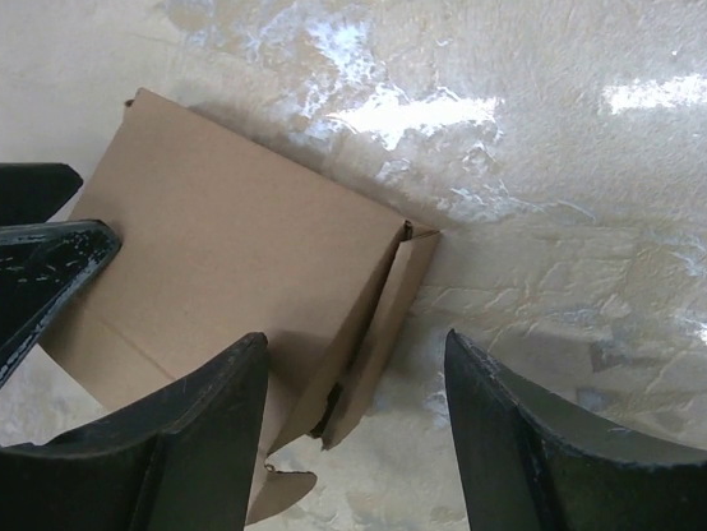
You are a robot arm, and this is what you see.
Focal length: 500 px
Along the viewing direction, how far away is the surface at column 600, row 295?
14.5 centimetres, roughly.

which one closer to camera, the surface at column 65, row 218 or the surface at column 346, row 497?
Should be the surface at column 346, row 497.

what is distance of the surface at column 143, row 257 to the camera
The depth is 17.5 centimetres.

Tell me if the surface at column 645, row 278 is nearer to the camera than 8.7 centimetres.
Nope.

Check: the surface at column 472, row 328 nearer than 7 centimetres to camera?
Nope.

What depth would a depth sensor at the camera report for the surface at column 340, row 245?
Maybe 14.9 centimetres.

